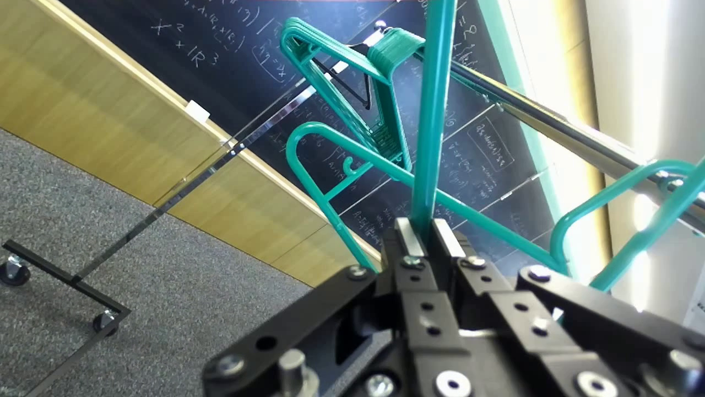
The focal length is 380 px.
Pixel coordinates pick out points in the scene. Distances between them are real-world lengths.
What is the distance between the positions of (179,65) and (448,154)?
1.913 metres

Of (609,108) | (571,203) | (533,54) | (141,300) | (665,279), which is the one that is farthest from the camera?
(665,279)

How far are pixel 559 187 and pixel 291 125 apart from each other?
8.990ft

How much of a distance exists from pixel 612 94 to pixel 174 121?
2.868m

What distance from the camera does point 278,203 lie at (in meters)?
2.645

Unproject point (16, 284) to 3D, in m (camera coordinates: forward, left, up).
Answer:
(1.403, 1.227, -0.321)

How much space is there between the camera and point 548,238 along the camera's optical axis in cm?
425.5

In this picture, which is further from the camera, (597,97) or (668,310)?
(668,310)

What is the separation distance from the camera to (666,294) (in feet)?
15.138

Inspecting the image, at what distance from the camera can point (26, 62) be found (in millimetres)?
1626

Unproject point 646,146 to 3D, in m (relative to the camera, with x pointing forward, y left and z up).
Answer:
(2.702, -2.150, 0.365)

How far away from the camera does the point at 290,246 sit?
118.12 inches

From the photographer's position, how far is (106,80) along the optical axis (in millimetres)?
1758

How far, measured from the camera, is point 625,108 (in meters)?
2.634

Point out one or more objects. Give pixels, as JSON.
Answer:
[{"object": "green hanger", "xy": [435, 110]}]

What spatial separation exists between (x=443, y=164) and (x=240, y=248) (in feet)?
5.517

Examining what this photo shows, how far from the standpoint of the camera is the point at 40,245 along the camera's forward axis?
62.45 inches

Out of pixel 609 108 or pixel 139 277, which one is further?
pixel 609 108
